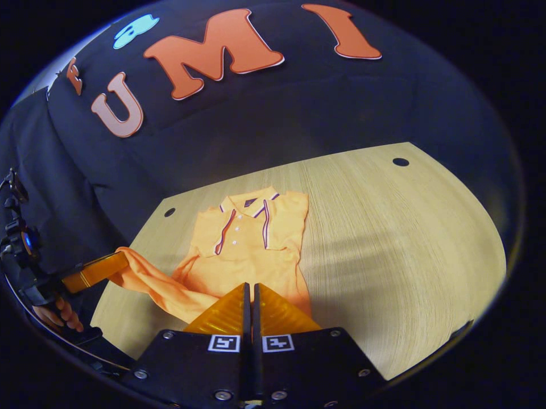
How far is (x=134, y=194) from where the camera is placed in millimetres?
639

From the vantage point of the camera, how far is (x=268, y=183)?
1.819 ft

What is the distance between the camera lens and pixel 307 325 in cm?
8.0

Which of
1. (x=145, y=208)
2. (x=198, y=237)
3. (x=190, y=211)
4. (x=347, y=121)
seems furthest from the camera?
(x=145, y=208)

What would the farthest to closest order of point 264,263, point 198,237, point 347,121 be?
point 347,121, point 198,237, point 264,263

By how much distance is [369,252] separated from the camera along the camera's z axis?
0.272 meters

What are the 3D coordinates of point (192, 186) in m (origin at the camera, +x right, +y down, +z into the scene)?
(-0.325, -0.085, 0.686)

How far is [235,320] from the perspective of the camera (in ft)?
0.276

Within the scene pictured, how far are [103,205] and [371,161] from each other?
1.121 m

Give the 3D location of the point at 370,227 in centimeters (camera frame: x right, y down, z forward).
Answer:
(18.9, 4.8, 31.3)

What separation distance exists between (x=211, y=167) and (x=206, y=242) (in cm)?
34.1

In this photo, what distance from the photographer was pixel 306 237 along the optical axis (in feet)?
1.139

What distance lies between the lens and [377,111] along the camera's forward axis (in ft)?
1.449

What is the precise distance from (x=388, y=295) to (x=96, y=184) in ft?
3.396

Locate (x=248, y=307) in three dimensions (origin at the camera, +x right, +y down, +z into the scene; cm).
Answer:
(-1.3, 7.6, 10.1)

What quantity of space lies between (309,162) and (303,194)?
0.199 m

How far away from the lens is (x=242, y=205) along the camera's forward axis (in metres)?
0.481

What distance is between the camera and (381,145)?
0.548 metres

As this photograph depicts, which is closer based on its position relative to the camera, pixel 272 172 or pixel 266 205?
pixel 266 205

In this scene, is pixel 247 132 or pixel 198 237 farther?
pixel 247 132

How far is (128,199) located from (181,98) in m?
0.571

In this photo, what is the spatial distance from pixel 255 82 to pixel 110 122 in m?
0.543

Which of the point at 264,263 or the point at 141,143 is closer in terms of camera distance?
the point at 264,263
